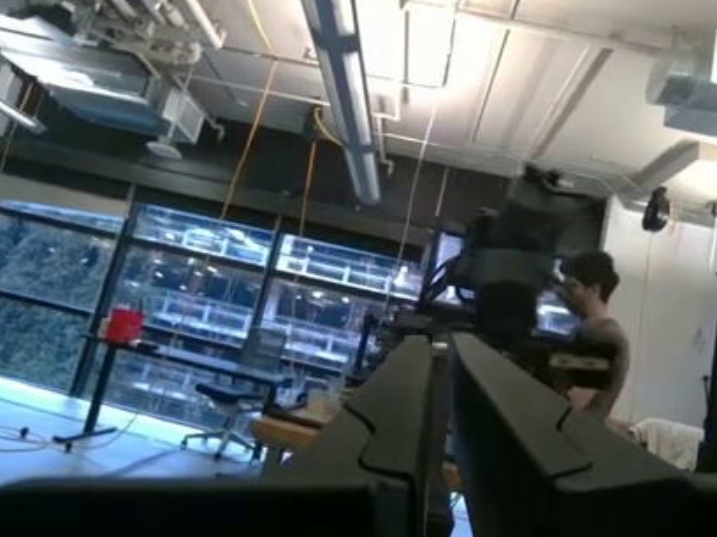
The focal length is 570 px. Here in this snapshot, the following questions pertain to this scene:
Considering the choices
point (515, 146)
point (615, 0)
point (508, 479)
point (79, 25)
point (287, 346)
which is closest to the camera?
point (508, 479)

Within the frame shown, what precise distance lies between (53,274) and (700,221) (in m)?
5.177

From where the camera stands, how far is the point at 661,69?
2.580m

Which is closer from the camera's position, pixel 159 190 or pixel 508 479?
pixel 508 479

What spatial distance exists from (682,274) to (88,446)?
14.639ft

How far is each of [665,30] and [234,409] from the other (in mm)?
3795

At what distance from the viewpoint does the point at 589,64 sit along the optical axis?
2971 mm

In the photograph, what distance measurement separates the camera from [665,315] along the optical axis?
157.15 inches

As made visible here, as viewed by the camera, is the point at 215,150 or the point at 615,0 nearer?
the point at 615,0

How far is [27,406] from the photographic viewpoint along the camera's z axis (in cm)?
477.1

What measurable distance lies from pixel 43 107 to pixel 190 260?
1.961 metres

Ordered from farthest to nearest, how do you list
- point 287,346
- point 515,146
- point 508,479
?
point 287,346
point 515,146
point 508,479

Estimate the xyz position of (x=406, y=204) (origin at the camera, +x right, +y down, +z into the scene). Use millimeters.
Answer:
(408, -536, 4731)

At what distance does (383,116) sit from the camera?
4.063 meters

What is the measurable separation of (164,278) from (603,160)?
3558 millimetres

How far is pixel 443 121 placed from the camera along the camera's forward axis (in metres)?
3.978

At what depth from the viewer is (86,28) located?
337.9 centimetres

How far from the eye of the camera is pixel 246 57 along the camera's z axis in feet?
12.705

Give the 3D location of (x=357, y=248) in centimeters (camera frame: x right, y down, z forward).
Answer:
(-0.1, -16.9, 471.1)

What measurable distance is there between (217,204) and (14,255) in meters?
1.763

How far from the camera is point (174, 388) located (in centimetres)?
467.5

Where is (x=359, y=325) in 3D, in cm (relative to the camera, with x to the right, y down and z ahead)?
(1.4, 45.5, 460.5)

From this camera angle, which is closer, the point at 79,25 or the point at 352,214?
the point at 79,25
